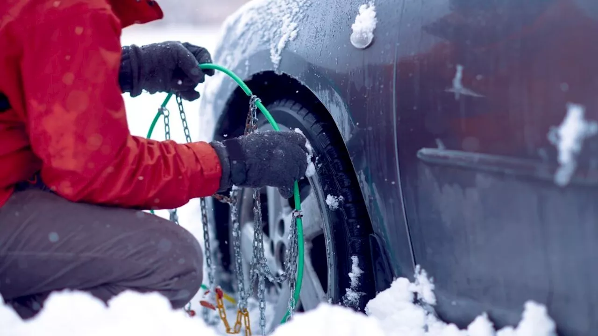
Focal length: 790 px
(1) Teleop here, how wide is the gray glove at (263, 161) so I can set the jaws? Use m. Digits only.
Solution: 0.12
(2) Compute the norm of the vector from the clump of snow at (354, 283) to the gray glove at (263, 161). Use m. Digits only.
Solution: 0.34
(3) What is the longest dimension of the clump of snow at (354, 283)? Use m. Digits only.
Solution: 0.11
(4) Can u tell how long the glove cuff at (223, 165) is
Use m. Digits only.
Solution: 0.11
